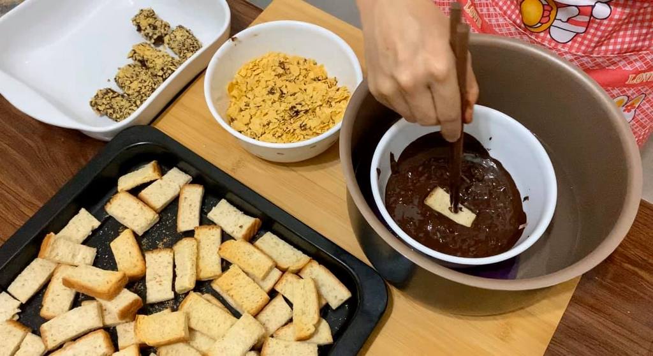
Prompt: Tell me how wide the large brown mixing bowl at column 570, row 150 is.
Options: 15.8 centimetres | 24.5 centimetres
Response: 24.5 centimetres

Prompt: What's the actual width across the white bowl of melted chocolate at column 484, row 189?
Options: 15.7 centimetres | 8.0 centimetres | 30.9 centimetres | 4.0 centimetres
Response: 15.7 centimetres

Prompt: What's the actual width across the yellow cornflake pile at column 284, row 99?
Options: 6.2 centimetres | 11.4 centimetres
Response: 11.4 centimetres

Prompt: I'm wondering how far the large brown mixing bowl at column 570, row 150 is from the yellow cornflake pile at column 284, row 99.
Options: 15.0 centimetres | 26.8 centimetres | 47.8 centimetres
Response: 26.8 centimetres

Prompt: I'd like to know the width of the white cornflake bowl at column 289, row 46.
Options: 15.0 centimetres | 7.3 centimetres
Response: 15.0 centimetres

